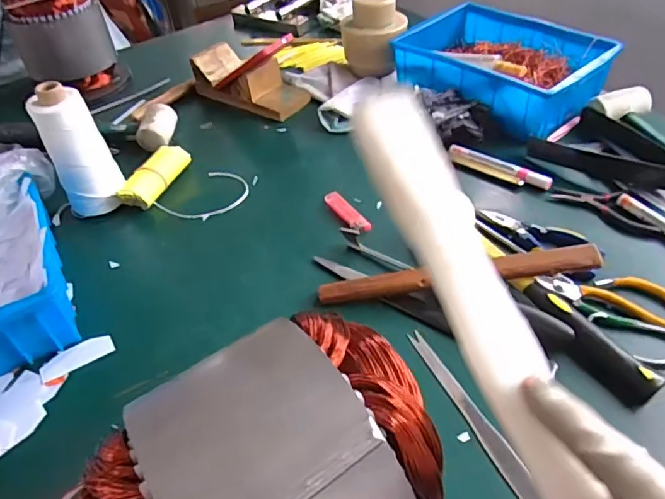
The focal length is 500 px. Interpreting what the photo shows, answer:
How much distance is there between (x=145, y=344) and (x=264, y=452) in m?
0.33

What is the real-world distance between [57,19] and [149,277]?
0.54 metres

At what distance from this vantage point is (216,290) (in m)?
0.56

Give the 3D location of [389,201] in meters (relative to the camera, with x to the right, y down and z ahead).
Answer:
(0.031, -0.026, 0.269)

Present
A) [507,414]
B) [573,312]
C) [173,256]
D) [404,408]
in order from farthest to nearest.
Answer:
1. [173,256]
2. [573,312]
3. [404,408]
4. [507,414]

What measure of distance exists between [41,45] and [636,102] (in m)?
0.95

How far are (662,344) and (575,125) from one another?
0.37 meters

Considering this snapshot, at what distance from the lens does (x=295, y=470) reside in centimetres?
23.5

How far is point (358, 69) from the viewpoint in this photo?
886mm

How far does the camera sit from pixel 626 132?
0.70m

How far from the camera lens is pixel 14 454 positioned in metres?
0.45

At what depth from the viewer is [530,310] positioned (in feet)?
1.61

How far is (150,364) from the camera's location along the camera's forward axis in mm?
503

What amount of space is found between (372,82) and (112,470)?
2.409 feet

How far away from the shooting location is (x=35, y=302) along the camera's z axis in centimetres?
46.7

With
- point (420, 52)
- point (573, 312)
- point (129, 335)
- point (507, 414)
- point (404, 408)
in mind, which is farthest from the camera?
point (420, 52)

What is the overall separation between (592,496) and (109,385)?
0.42m

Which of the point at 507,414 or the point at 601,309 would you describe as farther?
the point at 601,309

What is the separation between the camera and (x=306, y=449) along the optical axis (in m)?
0.24

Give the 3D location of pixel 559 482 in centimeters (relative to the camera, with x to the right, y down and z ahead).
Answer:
(9.9, 10.2, 22.4)

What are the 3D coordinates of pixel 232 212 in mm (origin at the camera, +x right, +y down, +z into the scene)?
(-131, -49, 660)

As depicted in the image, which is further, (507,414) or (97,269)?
(97,269)

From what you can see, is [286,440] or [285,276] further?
[285,276]
